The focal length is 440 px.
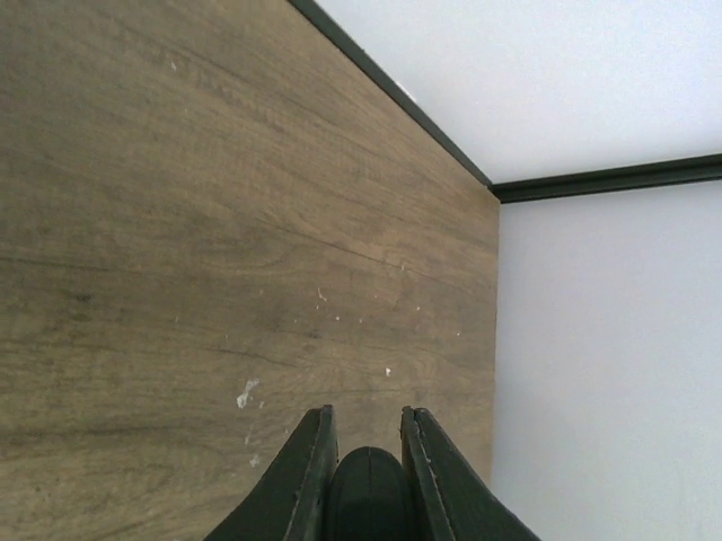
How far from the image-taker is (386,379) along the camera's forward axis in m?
0.426

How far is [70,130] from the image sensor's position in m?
0.204

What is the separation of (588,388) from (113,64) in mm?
691

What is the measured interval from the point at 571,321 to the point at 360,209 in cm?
45.3

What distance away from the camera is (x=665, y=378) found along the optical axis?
1.996 ft

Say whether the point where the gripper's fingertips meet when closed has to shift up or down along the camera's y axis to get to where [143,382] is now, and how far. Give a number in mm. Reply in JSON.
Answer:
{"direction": "down", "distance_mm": 22}

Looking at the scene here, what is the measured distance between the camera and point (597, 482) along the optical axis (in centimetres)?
62.9

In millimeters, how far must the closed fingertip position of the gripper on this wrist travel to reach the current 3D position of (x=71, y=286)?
177

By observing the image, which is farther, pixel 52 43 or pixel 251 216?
pixel 251 216

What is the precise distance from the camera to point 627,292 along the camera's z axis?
65.1 cm

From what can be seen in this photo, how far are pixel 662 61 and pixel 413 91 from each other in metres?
0.250

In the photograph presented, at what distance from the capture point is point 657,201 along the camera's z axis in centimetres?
65.2

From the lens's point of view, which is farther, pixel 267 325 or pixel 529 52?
pixel 529 52

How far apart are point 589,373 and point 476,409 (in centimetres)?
18.8

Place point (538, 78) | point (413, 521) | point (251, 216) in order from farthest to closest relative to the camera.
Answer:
point (538, 78)
point (251, 216)
point (413, 521)

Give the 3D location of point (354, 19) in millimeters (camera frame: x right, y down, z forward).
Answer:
(-10, -233, 401)

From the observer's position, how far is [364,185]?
1.333 ft

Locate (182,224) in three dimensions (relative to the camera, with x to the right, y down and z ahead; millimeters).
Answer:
(-105, -28, 251)

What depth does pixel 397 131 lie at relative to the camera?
18.10 inches

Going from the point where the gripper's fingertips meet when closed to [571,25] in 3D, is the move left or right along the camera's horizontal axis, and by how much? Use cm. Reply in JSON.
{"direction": "right", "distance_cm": 18.3}

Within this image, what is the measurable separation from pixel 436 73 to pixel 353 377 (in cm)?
33.1

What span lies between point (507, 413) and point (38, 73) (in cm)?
70.9

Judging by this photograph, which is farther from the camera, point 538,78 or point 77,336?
point 538,78

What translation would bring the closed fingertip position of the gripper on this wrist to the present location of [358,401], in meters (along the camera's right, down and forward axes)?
(-0.007, 0.077, 0.293)

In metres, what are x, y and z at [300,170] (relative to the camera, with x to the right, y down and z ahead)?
(-0.049, -0.079, 0.335)

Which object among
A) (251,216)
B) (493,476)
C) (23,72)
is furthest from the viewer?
(493,476)

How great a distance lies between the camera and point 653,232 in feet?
2.124
